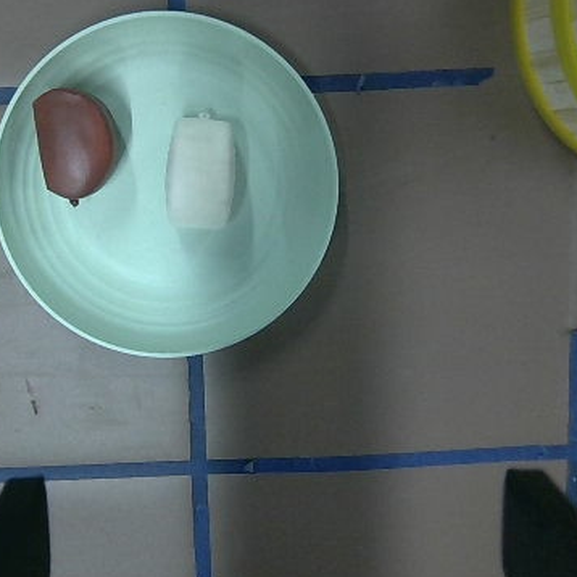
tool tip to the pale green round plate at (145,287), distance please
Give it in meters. 0.304 meters.
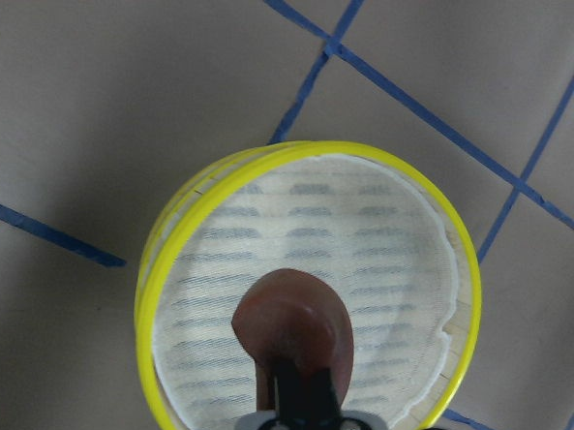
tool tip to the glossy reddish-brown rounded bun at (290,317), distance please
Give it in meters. 0.028 meters.
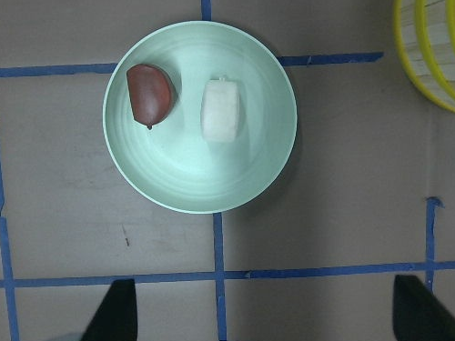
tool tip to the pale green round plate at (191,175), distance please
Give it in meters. 0.309 meters.
